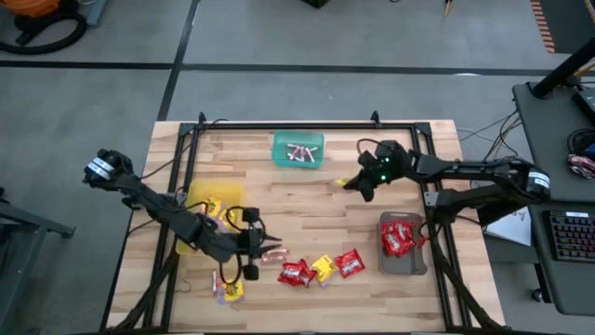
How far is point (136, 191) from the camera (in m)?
0.671
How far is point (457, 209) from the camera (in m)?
0.881
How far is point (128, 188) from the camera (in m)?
0.664
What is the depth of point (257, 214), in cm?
79.3
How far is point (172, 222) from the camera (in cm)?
70.5
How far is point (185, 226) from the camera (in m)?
0.715
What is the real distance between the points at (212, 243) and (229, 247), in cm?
3.9
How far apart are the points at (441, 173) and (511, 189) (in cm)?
15.5
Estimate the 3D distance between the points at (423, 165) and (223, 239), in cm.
55.5
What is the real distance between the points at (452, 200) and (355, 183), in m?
0.288
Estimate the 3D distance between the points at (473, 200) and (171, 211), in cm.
79.6
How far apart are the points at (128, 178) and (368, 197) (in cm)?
61.0
